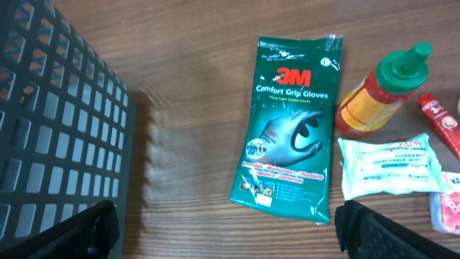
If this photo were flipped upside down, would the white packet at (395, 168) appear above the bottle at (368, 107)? Yes
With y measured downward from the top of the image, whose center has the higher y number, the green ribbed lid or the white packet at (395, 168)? The white packet
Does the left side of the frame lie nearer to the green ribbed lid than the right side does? No
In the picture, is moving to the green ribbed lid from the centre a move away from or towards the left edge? Away from
